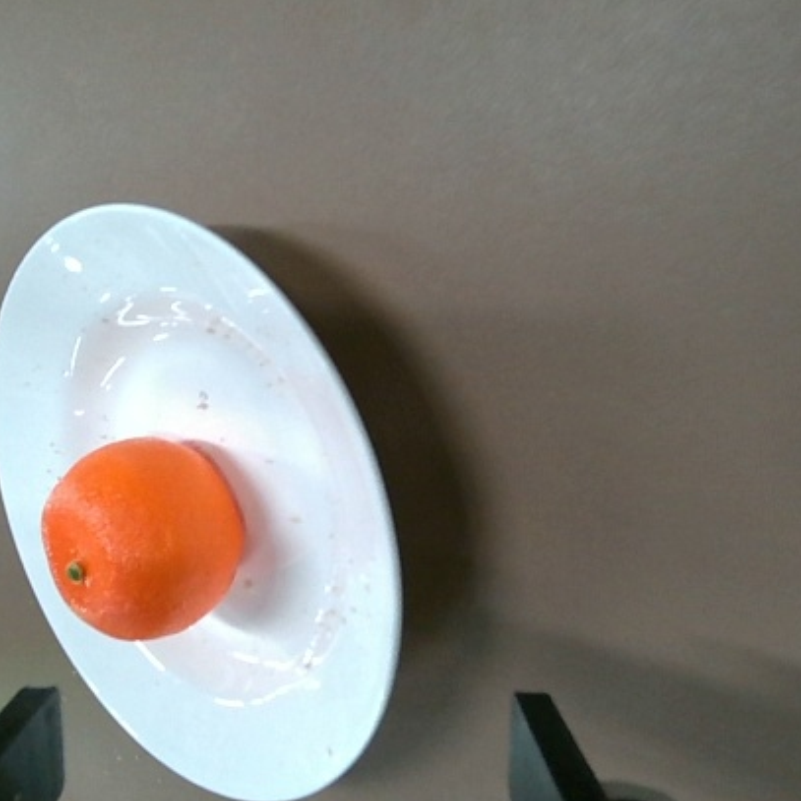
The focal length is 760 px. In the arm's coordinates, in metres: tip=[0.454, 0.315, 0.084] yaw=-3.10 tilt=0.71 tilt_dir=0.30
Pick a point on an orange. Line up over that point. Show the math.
Orange: at (144, 532)
Where the gripper would land: (493, 563)
Gap right in the image ≈ -0.101 m
Gap up in the image ≈ 0.001 m
Image right, in the arm's axes = (cos(yaw), sin(yaw)) = (cos(-3.10), sin(-3.10)) = (-0.999, -0.042)
Image up, in the arm's axes = (-sin(yaw), cos(yaw)) = (0.042, -0.999)
Move = gap right · image right + gap up · image up = -0.101 · (-0.999, -0.042) + 0.001 · (0.042, -0.999) = (0.101, 0.003) m
New position = tip + move = (0.454, 0.315) + (0.101, 0.003) = (0.555, 0.318) m
Length of the move = √(0.101² + 0.003²) = 0.101 m
Lined up before the move (within 0.02 m)? 0.101 ≥ 0.02, so no
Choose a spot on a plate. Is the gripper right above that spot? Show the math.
Plate: at (138, 329)
Where the gripper would land: (493, 563)
Gap right in the image ≈ -0.146 m
Gap up in the image ≈ 0.061 m
Image right, in the arm's axes = (cos(yaw), sin(yaw)) = (cos(-3.10), sin(-3.10)) = (-0.999, -0.042)
Image up, in the arm's axes = (-sin(yaw), cos(yaw)) = (0.042, -0.999)
Move = gap right · image right + gap up · image up = -0.146 · (-0.999, -0.042) + 0.061 · (0.042, -0.999) = (0.148, -0.055) m
New position = tip + move = (0.454, 0.315) + (0.148, -0.055) = (0.602, 0.260) m
Length of the move = √(0.148² + (-0.055)²) = 0.158 m
Lined up (within 0.02 m)? 0.158 ≥ 0.02, so no
